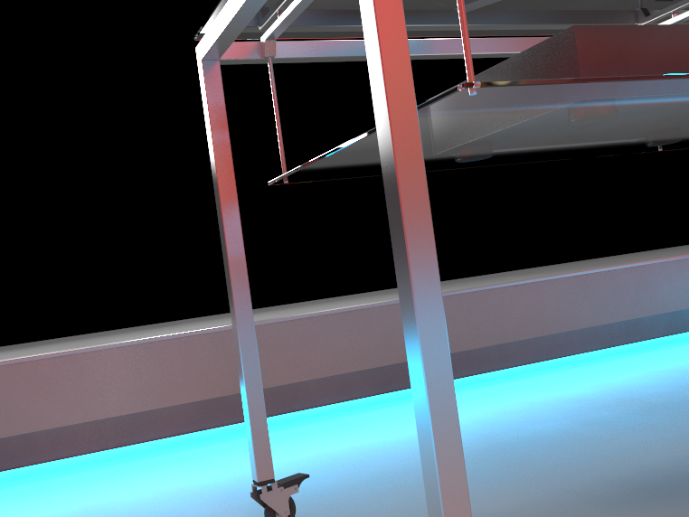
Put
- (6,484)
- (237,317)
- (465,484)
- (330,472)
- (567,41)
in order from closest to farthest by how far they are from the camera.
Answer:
(465,484), (567,41), (237,317), (330,472), (6,484)

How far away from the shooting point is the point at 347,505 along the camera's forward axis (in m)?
1.17

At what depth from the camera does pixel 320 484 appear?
131cm

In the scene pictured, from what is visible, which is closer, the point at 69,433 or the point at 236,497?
the point at 236,497

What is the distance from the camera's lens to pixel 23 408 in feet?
5.30

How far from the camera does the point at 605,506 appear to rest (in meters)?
1.02

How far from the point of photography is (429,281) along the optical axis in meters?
0.60

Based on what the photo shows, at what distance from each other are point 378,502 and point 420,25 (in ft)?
2.30

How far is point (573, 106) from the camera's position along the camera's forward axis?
0.79 m

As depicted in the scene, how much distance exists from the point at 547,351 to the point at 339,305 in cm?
68

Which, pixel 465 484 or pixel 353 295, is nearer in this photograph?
pixel 465 484

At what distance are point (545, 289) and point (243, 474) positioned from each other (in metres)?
1.02

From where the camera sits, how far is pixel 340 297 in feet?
8.66

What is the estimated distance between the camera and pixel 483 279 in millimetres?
2555

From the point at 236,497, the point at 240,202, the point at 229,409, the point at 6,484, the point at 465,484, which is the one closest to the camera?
the point at 465,484

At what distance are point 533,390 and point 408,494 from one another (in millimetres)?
796

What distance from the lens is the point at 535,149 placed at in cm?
112

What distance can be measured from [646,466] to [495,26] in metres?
0.70

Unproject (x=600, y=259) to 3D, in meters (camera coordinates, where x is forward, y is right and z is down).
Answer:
(2.96, 0.95, 0.01)

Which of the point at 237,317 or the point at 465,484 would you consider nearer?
the point at 465,484

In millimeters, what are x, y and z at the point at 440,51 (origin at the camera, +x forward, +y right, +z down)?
(1227, 147, -316)

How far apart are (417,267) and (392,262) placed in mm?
2246

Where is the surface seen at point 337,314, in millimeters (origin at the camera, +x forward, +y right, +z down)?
(1889, -16, 133)
